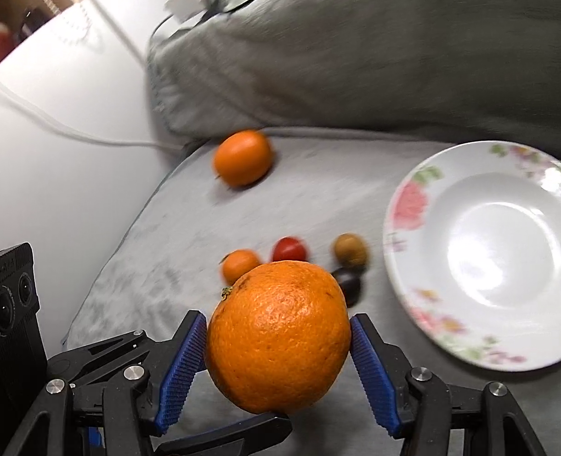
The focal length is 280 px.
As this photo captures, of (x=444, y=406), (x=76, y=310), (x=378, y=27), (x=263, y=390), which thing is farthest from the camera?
(x=76, y=310)

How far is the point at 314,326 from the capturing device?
0.316ft

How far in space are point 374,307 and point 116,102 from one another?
0.49 m

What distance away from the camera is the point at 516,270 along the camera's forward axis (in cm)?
14.3

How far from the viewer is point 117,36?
35.2cm

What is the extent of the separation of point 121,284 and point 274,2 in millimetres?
397

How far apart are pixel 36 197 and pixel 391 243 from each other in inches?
18.65

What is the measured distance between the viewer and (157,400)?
6.3 centimetres

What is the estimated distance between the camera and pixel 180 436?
175 mm

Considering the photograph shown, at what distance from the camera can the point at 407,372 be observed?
73 millimetres

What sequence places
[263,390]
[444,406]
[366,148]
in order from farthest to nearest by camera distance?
1. [366,148]
2. [263,390]
3. [444,406]

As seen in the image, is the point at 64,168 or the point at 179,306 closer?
the point at 179,306

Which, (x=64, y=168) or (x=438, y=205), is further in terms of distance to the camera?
(x=64, y=168)

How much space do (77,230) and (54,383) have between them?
417mm

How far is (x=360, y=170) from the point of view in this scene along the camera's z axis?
27.5cm

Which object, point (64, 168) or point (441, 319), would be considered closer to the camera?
point (441, 319)

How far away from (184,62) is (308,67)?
8.45 inches

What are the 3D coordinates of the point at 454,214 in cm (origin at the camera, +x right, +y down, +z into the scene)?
(13.5, -1.2, 19.0)

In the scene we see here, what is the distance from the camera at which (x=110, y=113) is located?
1.273 feet

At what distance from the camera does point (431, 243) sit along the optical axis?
18.2 cm

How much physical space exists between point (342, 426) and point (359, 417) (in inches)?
0.48

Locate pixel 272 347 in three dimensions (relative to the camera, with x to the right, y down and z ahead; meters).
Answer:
(-0.003, 0.041, 0.092)

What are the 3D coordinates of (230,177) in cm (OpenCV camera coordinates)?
(-6.0, -6.1, 33.2)
